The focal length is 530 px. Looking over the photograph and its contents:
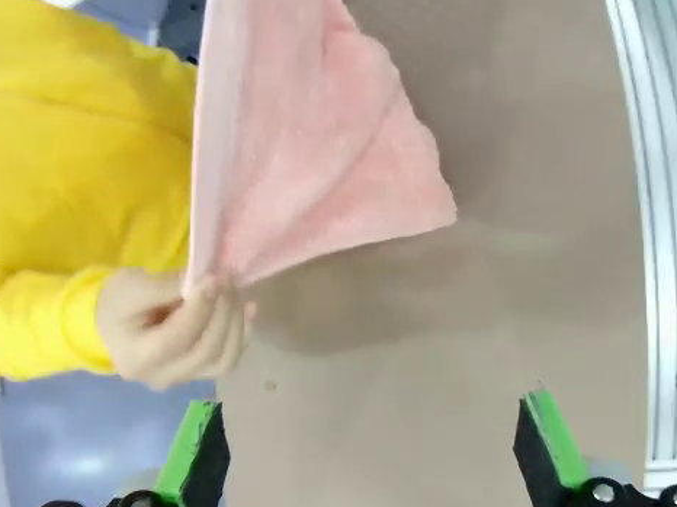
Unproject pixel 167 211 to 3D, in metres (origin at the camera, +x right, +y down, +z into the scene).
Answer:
(-0.255, -0.063, 0.759)

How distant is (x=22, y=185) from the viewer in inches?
21.74

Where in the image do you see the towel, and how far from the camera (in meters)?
(304, 124), 0.459 meters

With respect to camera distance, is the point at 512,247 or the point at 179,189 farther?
the point at 179,189

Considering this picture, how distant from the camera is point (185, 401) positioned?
1.949 m

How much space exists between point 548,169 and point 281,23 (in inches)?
13.63

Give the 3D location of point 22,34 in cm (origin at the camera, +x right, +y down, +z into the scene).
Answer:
(-39.8, -27.2, 53.7)

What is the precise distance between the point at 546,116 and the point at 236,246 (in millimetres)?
407

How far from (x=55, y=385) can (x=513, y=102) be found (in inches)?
102.35

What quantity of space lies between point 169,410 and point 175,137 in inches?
60.50

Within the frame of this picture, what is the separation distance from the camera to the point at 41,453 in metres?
2.464

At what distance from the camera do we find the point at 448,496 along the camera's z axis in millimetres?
602

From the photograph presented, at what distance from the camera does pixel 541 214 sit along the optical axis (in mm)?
575

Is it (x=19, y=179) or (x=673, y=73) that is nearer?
(x=19, y=179)

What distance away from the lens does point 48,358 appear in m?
0.441

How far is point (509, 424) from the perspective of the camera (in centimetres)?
57.5

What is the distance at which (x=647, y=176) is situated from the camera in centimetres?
63.9

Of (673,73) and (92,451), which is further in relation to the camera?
(92,451)
